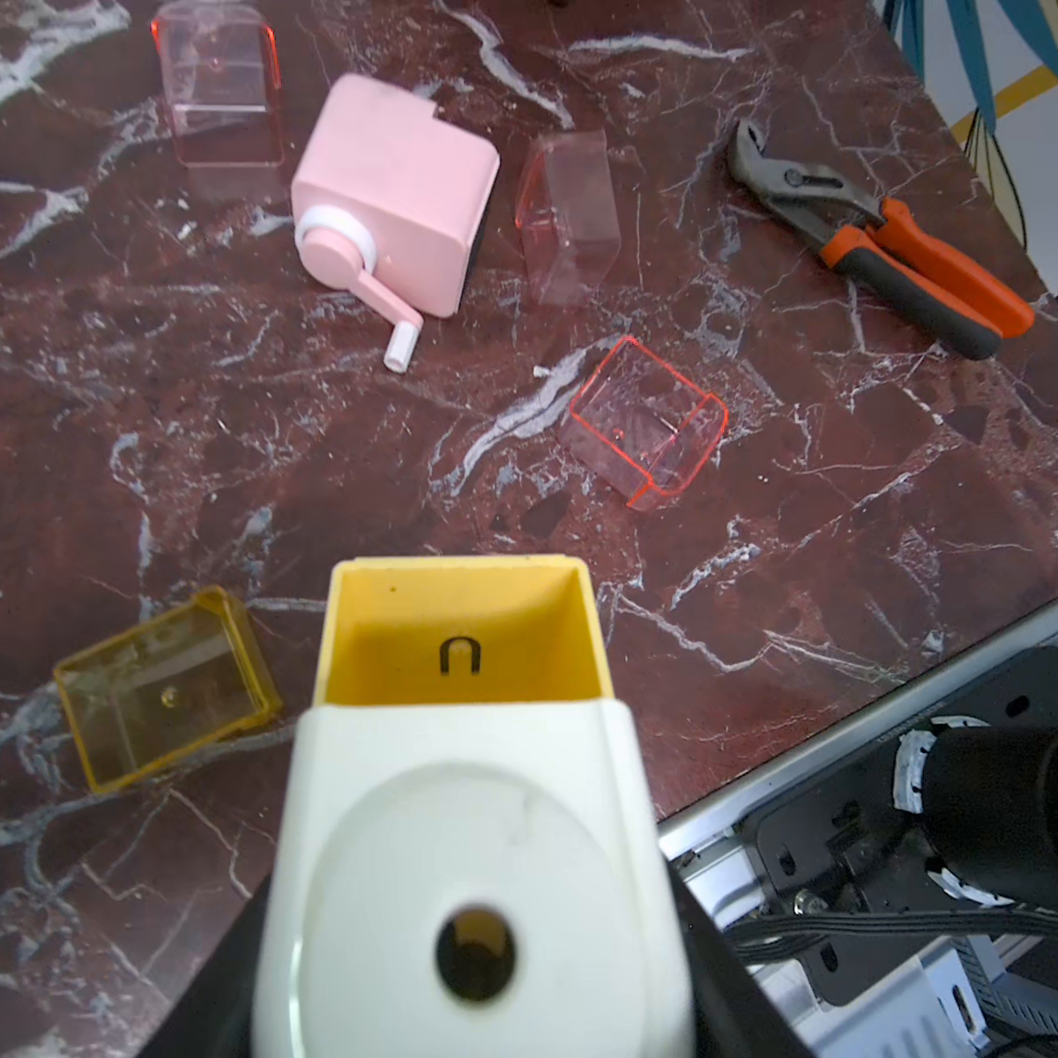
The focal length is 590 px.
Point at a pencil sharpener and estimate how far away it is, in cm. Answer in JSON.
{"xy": [465, 734], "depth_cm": 7.6}
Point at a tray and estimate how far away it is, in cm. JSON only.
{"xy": [164, 687], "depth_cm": 22.9}
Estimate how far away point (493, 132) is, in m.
0.331
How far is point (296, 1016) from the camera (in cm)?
6.1
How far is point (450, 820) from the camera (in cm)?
6.9
